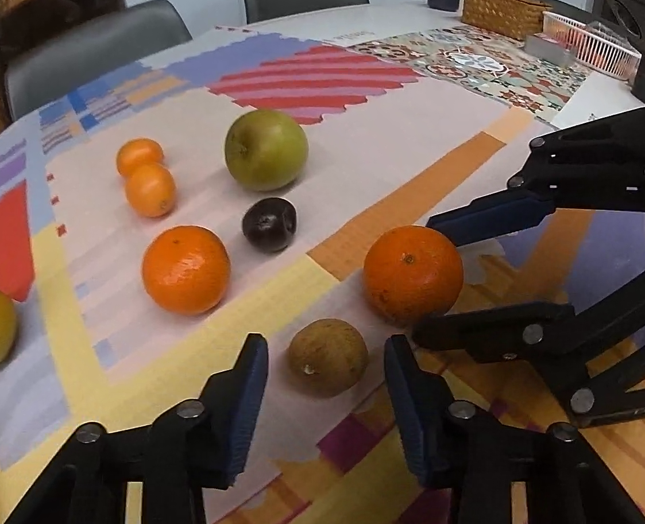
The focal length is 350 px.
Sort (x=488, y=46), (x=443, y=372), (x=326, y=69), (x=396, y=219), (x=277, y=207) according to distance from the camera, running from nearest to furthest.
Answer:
(x=443, y=372), (x=277, y=207), (x=396, y=219), (x=326, y=69), (x=488, y=46)

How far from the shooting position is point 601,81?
1.408ft

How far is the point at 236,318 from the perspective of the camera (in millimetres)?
151

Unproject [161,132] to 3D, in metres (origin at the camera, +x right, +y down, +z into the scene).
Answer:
(-0.141, -0.113, 0.272)

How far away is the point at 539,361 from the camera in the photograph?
0.089m

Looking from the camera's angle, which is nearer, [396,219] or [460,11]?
[396,219]

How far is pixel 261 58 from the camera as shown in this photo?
1.293 ft

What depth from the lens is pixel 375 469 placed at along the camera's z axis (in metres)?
0.108

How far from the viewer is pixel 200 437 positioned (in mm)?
72

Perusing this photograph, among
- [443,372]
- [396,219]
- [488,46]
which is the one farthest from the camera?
[488,46]

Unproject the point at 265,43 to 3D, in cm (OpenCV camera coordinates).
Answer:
(-8.4, -32.0, 44.3)

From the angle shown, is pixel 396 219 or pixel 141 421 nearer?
pixel 141 421

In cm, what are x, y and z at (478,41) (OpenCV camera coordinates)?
(27.5, -38.9, 48.9)

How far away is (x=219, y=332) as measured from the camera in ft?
0.480

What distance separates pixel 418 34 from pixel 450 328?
0.559 metres

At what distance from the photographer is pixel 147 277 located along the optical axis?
0.436ft

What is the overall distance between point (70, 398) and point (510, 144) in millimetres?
332

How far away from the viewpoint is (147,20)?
0.483 m

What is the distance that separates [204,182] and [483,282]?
0.177 m

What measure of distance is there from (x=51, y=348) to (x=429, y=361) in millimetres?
182

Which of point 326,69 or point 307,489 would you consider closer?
point 307,489

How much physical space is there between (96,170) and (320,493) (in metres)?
0.277

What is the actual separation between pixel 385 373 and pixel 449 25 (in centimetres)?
72.5
